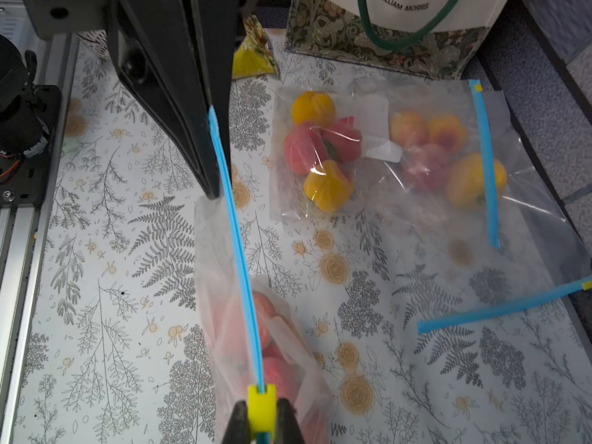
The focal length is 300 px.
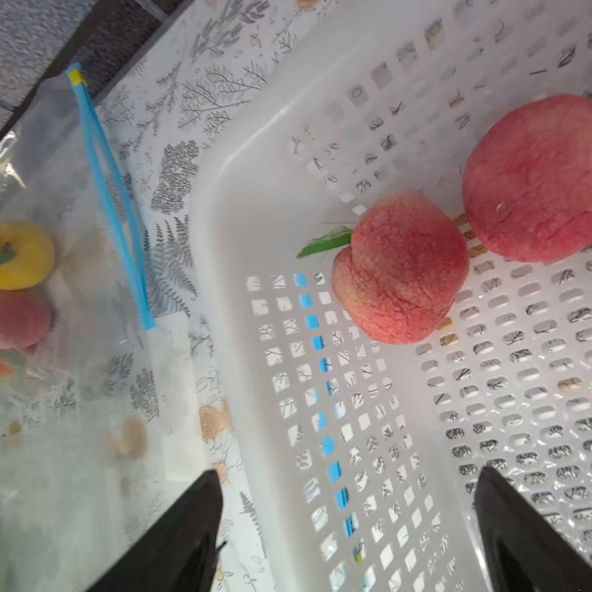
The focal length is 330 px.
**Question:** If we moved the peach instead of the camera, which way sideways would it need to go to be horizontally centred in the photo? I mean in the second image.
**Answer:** left

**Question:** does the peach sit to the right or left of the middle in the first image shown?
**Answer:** right

